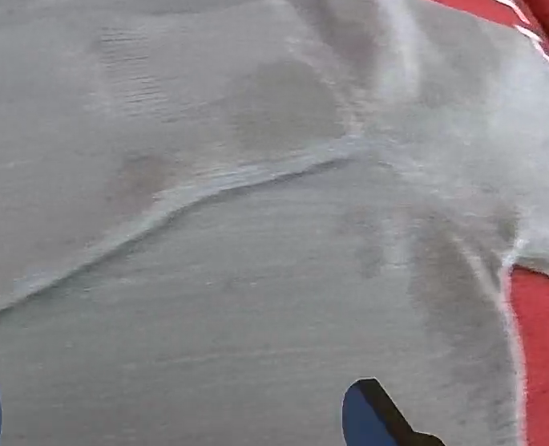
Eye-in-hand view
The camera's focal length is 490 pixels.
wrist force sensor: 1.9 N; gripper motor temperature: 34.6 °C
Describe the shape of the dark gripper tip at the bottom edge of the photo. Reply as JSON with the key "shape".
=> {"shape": "rounded"}
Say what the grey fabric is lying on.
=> on a red surface
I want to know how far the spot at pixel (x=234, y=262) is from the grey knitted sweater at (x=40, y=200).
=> 2.8 inches
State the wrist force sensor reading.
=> 1.9 N
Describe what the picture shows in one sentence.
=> A grey piece of fabric, which looks like a garment, lies creased over a red surface, with a dark gripper tip showing at the bottom edge.
